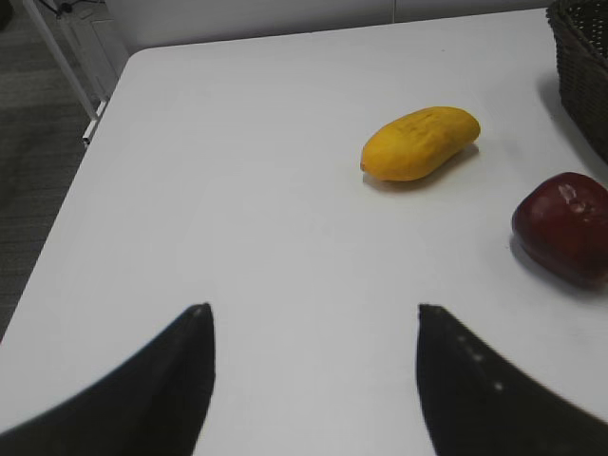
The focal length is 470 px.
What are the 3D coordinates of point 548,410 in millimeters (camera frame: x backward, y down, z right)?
(-73, 31, 38)

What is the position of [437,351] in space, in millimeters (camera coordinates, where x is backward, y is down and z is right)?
(-102, 30, 29)

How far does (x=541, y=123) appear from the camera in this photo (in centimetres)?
47.5

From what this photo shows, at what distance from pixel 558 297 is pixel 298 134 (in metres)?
0.279

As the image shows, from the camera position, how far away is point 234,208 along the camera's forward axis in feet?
1.407

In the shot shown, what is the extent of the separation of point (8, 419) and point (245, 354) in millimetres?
168

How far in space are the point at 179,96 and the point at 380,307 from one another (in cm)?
35.0

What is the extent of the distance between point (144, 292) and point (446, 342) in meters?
0.325

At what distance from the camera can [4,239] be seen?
4.595 ft

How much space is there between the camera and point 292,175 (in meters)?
0.451

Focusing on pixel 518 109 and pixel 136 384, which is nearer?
pixel 136 384

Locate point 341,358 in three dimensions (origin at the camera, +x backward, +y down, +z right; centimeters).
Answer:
(-33.4, 10.4, 2.7)

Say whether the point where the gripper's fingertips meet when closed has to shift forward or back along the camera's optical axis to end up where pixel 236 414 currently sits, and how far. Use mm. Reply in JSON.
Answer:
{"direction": "forward", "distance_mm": 195}

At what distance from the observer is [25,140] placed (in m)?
1.675

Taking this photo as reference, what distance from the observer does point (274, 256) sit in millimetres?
392

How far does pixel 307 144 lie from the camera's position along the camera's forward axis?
47.7cm

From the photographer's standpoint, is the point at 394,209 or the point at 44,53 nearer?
the point at 394,209

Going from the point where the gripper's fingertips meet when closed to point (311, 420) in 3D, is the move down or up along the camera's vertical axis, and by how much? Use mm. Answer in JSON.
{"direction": "down", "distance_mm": 102}

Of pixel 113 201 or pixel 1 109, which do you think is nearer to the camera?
pixel 113 201

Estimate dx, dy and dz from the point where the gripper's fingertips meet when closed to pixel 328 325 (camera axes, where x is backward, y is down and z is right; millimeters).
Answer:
(-230, 49, 15)

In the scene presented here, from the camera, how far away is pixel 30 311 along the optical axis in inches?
14.83

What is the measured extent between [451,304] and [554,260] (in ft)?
0.258

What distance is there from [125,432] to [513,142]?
0.467 metres

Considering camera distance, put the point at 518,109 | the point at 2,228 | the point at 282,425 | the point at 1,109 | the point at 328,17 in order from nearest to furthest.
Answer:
the point at 282,425, the point at 518,109, the point at 328,17, the point at 2,228, the point at 1,109

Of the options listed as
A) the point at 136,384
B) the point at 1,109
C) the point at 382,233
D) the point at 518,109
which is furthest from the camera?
the point at 1,109

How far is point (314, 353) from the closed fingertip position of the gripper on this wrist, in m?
0.227

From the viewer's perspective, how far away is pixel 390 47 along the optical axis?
582 mm
